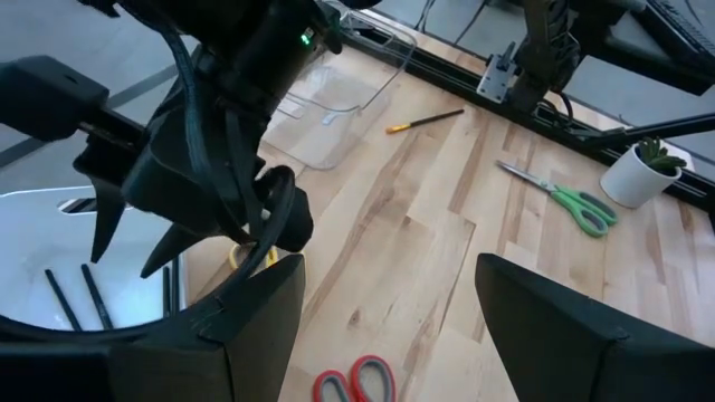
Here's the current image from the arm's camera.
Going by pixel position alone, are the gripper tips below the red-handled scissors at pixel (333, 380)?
No.
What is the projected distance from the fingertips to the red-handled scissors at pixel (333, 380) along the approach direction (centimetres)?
Around 15.0 centimetres.
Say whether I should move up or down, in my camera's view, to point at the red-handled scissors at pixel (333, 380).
Down.
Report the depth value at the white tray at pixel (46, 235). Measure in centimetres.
Around 31.8 centimetres.
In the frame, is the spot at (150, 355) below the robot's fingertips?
Yes.
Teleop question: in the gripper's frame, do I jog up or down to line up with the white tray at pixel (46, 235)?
Down.
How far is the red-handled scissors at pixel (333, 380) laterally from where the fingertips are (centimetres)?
Left by 3.5 centimetres.
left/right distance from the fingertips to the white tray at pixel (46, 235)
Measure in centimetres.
Left by 29.0 centimetres.
